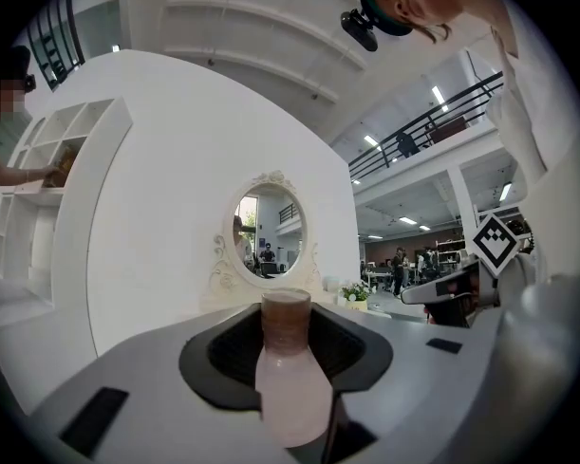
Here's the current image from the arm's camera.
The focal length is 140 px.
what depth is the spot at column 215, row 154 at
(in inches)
The camera is 29.6 in from the spot at column 215, row 154.
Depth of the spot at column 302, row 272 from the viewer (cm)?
85.8 cm or so.
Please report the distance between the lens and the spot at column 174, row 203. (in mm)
About 613 mm from the camera.
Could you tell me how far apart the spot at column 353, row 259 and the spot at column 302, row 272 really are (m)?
Roughly 0.560 m.
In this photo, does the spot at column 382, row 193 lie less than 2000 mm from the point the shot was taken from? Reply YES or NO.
NO.
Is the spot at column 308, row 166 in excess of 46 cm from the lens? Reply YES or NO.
YES.
